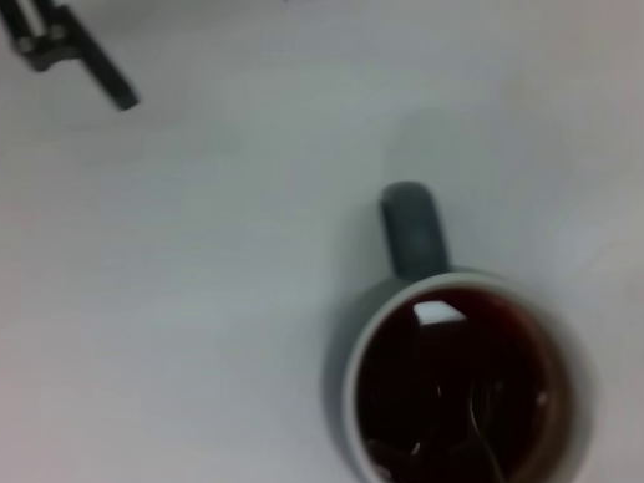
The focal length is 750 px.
Q1. camera to the liquid located at column 488, row 432 distance pls
Don't guess: give "absent" if it isn't shown.
A1. 30.0cm

